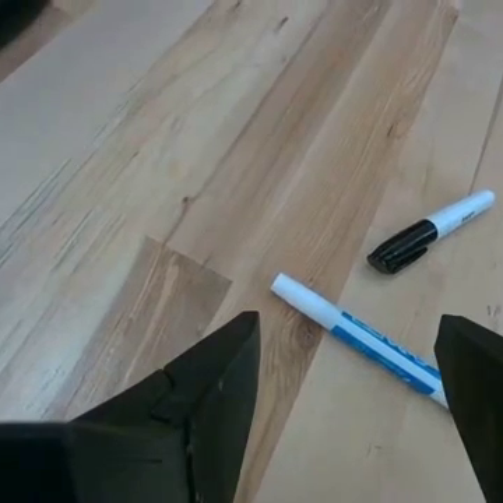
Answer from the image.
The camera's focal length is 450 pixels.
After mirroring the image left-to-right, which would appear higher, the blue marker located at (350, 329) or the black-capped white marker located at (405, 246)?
The black-capped white marker

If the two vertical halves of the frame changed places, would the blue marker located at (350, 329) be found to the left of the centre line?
Yes

